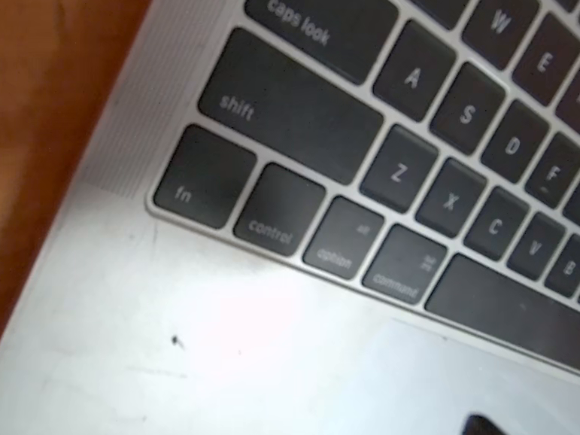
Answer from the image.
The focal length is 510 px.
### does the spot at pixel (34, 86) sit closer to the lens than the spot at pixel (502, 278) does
Yep.

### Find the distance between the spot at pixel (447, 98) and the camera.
119mm.

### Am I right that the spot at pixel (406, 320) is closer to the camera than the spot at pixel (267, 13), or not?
Nope.

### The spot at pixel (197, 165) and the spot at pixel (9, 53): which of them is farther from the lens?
The spot at pixel (197, 165).

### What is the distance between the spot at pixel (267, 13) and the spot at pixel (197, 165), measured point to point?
30mm.

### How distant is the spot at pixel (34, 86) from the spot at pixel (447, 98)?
88mm.

